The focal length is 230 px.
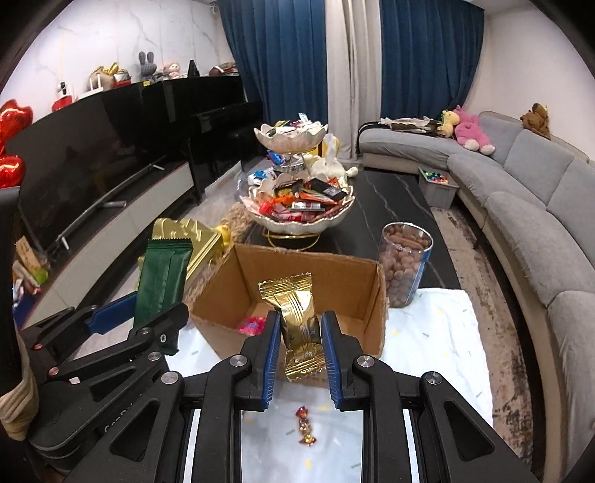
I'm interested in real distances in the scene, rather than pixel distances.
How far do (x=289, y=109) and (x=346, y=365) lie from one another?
2.650m

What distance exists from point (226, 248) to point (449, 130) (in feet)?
7.792

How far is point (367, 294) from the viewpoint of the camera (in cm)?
35.0

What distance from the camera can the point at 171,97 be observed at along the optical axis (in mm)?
1242

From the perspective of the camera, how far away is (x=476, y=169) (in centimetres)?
108.3

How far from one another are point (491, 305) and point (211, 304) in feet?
3.864

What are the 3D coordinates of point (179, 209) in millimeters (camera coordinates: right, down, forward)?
(-938, -360, 1576)

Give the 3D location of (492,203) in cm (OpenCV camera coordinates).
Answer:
(98.2, -27.1, 85.0)

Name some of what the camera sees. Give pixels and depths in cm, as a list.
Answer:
- small wrapped candy [305, 427]: 25.6 cm
- gold-wrapped candy [297, 315]: 11.4 cm

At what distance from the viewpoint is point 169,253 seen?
6.25 inches

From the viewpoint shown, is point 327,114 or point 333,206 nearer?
point 333,206

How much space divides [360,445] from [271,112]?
275.0 cm

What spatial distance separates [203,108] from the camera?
5.471 feet

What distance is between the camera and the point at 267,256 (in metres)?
0.353

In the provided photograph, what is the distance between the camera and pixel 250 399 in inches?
2.41

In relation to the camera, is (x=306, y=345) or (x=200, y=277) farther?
(x=200, y=277)

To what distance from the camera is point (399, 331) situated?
378 millimetres

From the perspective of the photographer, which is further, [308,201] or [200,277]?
[308,201]
